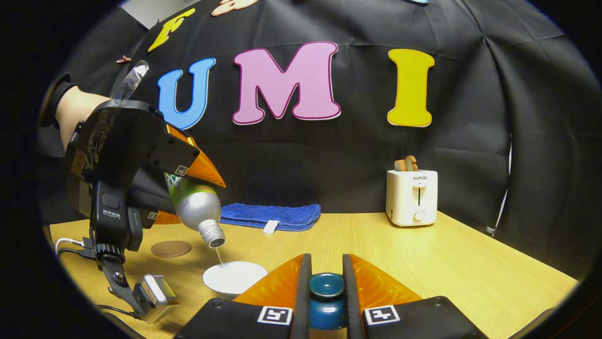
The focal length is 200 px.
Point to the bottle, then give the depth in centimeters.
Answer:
(197, 207), 20.7 centimeters

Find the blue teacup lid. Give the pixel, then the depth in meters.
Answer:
(326,303), 0.087 meters

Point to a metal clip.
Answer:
[151,293]

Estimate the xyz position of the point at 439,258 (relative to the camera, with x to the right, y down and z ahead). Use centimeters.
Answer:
(23.7, 18.1, 24.7)

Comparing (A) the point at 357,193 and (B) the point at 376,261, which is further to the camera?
(A) the point at 357,193

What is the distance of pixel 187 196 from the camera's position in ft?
0.696

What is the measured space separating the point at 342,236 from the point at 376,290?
0.387 metres

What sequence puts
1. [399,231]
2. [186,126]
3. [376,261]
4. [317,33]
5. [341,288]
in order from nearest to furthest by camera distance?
[341,288], [376,261], [399,231], [317,33], [186,126]

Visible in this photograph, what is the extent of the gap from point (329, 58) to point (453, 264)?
2.316 ft

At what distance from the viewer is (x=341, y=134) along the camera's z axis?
0.613m

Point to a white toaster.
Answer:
(413, 196)

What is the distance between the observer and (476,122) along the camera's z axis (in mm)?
433

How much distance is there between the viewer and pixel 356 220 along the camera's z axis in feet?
1.912

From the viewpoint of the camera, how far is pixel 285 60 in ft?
1.910

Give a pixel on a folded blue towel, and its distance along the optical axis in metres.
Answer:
(271, 215), 0.597 metres

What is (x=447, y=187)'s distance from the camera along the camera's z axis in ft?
1.738

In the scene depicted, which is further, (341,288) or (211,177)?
(211,177)

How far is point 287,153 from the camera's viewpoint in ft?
2.175

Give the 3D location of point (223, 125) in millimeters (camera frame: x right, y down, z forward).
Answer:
(-294, -183, 679)

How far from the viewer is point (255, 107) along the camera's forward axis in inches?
25.23

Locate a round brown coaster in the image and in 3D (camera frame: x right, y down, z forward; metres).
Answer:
(171, 248), at (-0.291, 0.190, 0.328)

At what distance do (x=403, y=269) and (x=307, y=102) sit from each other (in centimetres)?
57.9

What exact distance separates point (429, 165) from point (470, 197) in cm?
20.0
